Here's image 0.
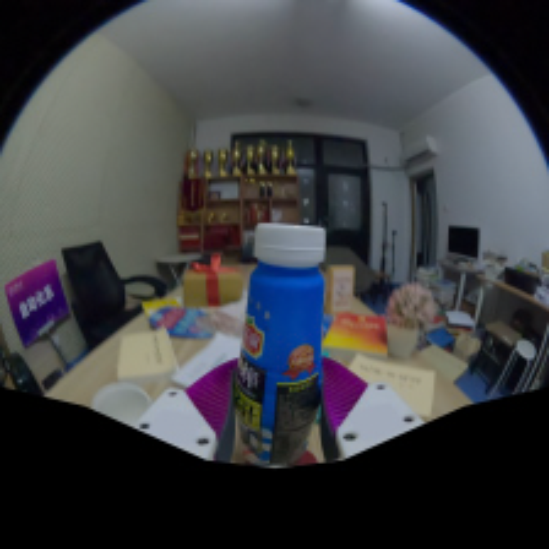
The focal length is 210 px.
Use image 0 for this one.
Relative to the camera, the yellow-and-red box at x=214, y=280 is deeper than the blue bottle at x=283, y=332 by 65 cm.
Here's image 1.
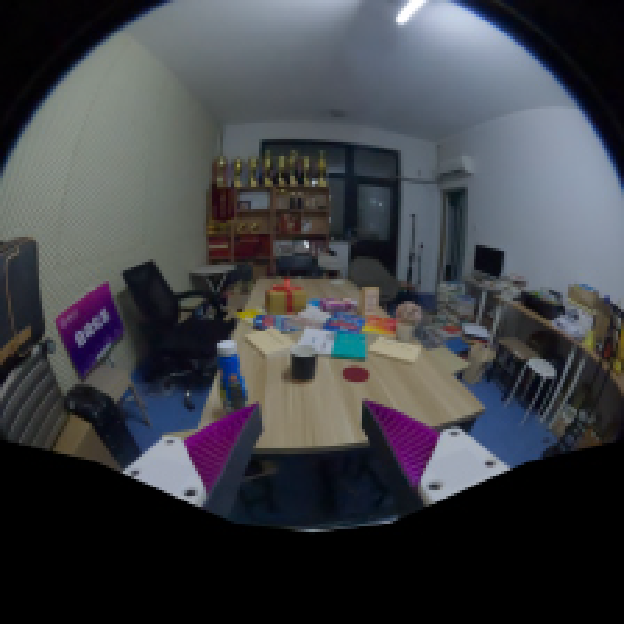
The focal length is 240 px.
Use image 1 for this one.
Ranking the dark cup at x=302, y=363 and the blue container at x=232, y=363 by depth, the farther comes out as the dark cup.
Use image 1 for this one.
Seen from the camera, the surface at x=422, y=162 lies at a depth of 358 cm.
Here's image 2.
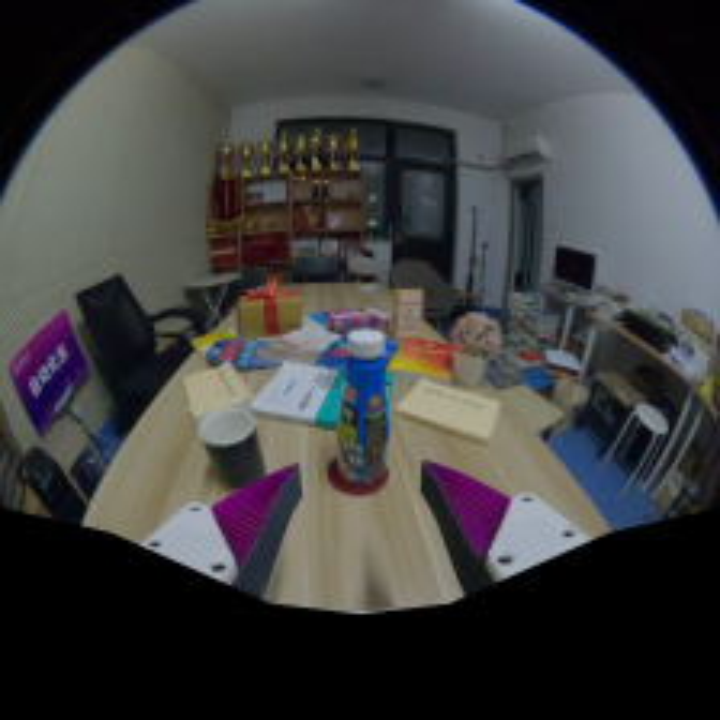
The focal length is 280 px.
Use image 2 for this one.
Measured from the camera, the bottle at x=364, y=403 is 31 cm away.
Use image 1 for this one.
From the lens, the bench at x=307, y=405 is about 65 cm away.
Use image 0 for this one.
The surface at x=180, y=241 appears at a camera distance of 320 cm.
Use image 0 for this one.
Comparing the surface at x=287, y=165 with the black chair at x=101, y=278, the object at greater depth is the surface at x=287, y=165.
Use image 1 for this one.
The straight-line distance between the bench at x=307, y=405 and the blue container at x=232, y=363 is 26 cm.
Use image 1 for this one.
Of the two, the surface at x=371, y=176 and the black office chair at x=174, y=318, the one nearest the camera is the black office chair at x=174, y=318.
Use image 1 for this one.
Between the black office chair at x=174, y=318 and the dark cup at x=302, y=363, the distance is 157 cm.
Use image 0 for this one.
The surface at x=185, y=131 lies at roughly 271 cm from the camera.
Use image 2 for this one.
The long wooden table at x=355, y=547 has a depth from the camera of 28 cm.
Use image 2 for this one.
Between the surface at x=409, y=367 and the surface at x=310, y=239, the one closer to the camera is the surface at x=409, y=367.
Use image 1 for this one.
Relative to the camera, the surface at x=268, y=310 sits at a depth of 131 cm.
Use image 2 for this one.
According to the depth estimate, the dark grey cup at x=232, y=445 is 31 cm from the camera.
